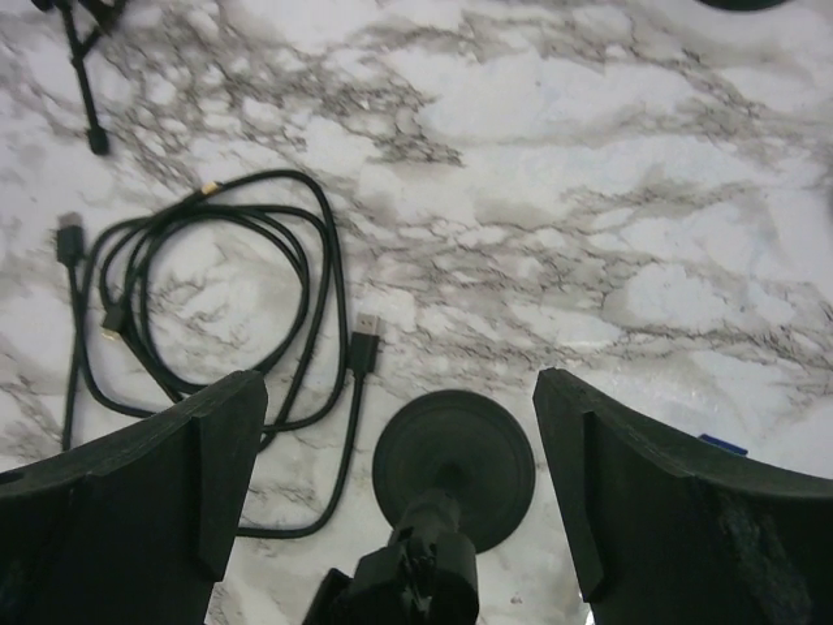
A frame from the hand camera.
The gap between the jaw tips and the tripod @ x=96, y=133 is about 15.5in.
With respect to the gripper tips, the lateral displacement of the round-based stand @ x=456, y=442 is 1.2in to the right.
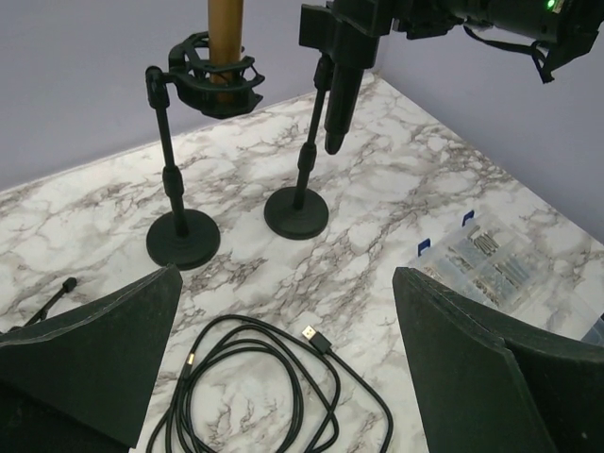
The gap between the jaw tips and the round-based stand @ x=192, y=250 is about 17.0in.
